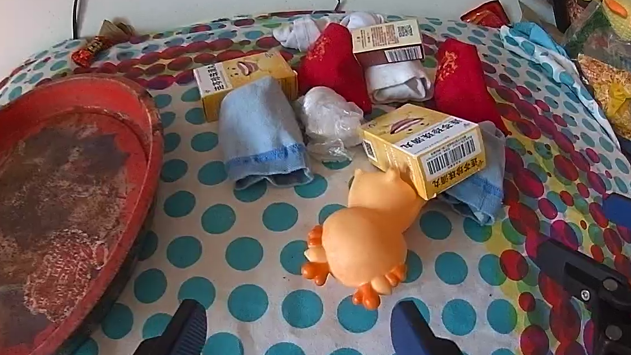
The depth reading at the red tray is 8.9 inches.
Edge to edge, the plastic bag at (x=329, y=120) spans 1.8 inches.
